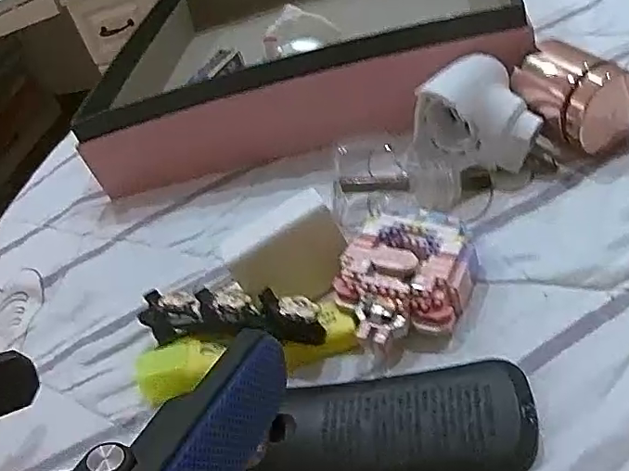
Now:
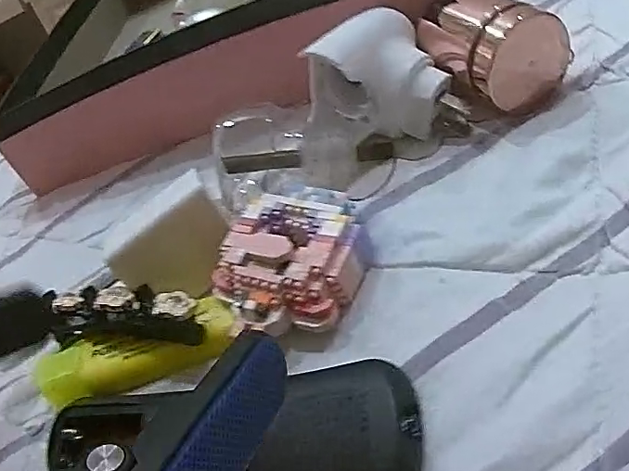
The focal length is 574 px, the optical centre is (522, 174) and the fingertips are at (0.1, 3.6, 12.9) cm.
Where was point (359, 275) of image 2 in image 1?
[470, 289]
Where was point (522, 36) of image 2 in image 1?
[608, 91]
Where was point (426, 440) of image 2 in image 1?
[540, 426]
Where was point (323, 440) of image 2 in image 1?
[446, 427]
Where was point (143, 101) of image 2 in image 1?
[238, 119]
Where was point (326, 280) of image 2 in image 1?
[448, 291]
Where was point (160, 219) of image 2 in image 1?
[281, 230]
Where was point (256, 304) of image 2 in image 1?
[382, 309]
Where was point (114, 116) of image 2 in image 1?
[207, 131]
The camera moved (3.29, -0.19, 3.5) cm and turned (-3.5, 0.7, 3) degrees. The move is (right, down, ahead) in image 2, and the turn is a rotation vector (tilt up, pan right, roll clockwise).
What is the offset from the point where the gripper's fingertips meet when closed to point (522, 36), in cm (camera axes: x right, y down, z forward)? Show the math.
Match in image 1: (608, 91)
Lens distortion: small
With the camera's turn undone = (608, 91) rotated by (3.5, -0.7, -3) degrees = (596, 51)
Disparity in x = 596 - 522 = 74 px
Pixels from centre = 596 - 522 = 74 px
Depth = (focal length × move right - pixels from centre × move ahead) / disparity = (574 × 3.29 - 74 × 3.5) / 74 = (1888.46 - 259) / 74 = 1629.46 / 74 = 22.0 cm
Right of the camera = (x - centre x) × depth / focal length = (522 - 522) × 22.0 / 574 = 0.0 cm
Down from the camera = (y - centre y) × depth / focal length = (36 - 174) × 22.0 / 574 = -5.3 cm
Offset = (right, down, depth) - fingertips = (0.0, -5.3, 22.0) - (0.1, 3.6, 12.9) = (-0.1, -8.9, 9.1) cm
Is that point where the fingertips would close? no
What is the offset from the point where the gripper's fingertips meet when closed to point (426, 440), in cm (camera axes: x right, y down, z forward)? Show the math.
Match in image 1: (540, 426)
Lens distortion: too large to triangulate
Estimated depth ≈ 13.9 cm
Right of the camera ≈ -2.5 cm
Down from the camera ≈ 7.1 cm
Offset = (right, down, depth) - fingertips = (-2.5, 7.1, 13.9) - (0.1, 3.6, 12.9) = (-2.6, 3.5, 1.0) cm
Is that point where the fingertips would close? no
